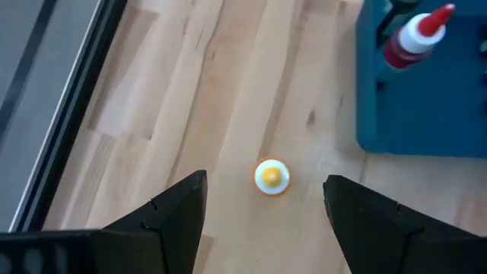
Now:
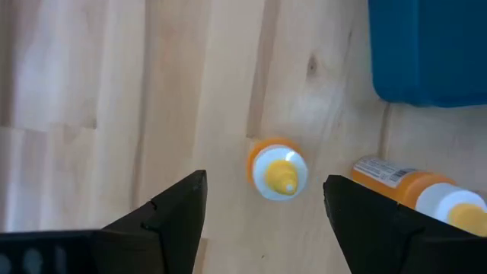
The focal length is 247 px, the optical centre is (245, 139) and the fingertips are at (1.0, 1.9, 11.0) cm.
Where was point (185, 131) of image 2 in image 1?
[213, 150]
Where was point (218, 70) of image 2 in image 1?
[243, 111]
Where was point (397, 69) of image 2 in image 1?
[366, 126]
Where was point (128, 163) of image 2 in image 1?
[167, 169]
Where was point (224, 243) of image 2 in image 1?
[226, 245]
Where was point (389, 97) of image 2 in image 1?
[364, 146]
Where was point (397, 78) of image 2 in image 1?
[366, 132]
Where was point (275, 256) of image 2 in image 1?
[269, 262]
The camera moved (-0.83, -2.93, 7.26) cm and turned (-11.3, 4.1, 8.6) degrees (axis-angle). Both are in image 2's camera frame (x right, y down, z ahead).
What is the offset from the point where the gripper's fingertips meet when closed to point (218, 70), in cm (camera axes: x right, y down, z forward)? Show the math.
In image 1: (243, 111)
Lens distortion: small
Corrected for the turn = (243, 111) rotated by (11.3, -4.1, -8.6) degrees = (217, 62)
Shift in y = 62 − 70 = -8 px, too small to triangulate
Depth by eye ≈ 21.0 cm
Right of the camera = (x − centre x) × depth / focal length = (218 − 245) × 21.0 / 247 = -2.3 cm
Down from the camera = (y − centre y) × depth / focal length = (70 − 139) × 21.0 / 247 = -5.9 cm
From the fingertips = (right, down, depth) − fingertips = (-2.3, -5.9, 21.0) − (1.0, 1.9, 11.0) = (-3.3, -7.8, 10.0) cm
Would the fingertips close on that exact spot? no
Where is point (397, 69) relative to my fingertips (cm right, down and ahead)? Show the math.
In image 1: (366, 126)
Lens distortion: small
Corrected for the turn = (366, 126) rotated by (11.3, -4.1, -8.6) degrees = (342, 60)
Shift in x = 342 − 397 = -55 px
Pixels from centre = 342 − 245 = 97 px
Depth = (focal length × move right − pixels from centre × move ahead) / shift = (247 × (-0.83) − 97 × 7.26) / (-55) = (-205.01 − 704.22) / (-55) = -909.23 / (-55) = 16.5 cm
Right of the camera = (x − centre x) × depth / focal length = (397 − 245) × 16.5 / 247 = 10.2 cm
Down from the camera = (y − centre y) × depth / focal length = (69 − 139) × 16.5 / 247 = -4.7 cm
From the fingertips = (right, down, depth) − fingertips = (10.2, -4.7, 16.5) − (1.0, 1.9, 11.0) = (9.2, -6.6, 5.5) cm
Would the fingertips close on that exact spot? no
